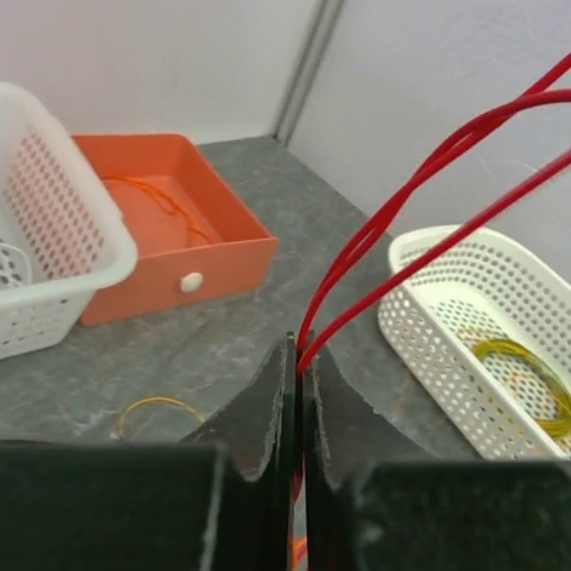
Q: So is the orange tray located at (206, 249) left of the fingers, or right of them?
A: Left.
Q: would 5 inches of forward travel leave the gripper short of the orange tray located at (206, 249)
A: Yes.
